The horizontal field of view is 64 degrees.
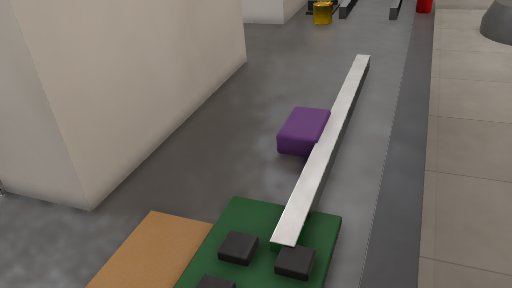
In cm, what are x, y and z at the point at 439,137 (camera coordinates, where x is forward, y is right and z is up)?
(233.1, 104.8, 3.7)

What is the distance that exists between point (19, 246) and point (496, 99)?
2814mm

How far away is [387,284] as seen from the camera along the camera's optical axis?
52.1 cm

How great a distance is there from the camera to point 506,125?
238.3 cm

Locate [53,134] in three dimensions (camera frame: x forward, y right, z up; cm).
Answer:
(68.3, -33.9, 1.6)

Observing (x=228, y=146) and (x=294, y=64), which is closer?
(x=228, y=146)

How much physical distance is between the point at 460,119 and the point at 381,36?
4.278ft

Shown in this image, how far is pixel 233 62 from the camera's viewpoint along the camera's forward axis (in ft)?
4.170

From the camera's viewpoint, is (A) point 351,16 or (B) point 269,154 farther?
(A) point 351,16

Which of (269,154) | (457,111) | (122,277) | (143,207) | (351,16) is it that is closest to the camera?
(122,277)

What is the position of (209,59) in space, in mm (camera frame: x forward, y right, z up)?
(1122, -128, 232)

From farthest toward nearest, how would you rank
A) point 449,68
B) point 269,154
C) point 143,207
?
point 449,68
point 269,154
point 143,207

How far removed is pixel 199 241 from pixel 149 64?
1.349 ft

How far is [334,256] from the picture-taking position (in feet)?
2.068

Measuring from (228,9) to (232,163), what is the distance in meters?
0.543

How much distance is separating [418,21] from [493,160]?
1.084 metres

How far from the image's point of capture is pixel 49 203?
2.619 feet

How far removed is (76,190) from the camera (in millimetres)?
746

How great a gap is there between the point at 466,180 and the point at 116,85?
1796mm

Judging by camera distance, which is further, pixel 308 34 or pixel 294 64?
pixel 308 34

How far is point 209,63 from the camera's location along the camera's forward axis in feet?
3.691

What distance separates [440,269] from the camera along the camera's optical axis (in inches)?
61.49

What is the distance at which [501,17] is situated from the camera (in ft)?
11.324
